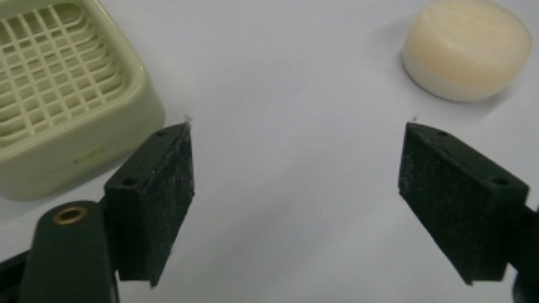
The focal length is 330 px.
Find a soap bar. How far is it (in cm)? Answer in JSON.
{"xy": [467, 47], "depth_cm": 17.8}
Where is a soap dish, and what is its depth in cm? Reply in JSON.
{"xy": [41, 81], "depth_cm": 17.3}
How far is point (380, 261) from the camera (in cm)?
14.3
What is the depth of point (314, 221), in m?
0.153
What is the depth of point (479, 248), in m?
0.070
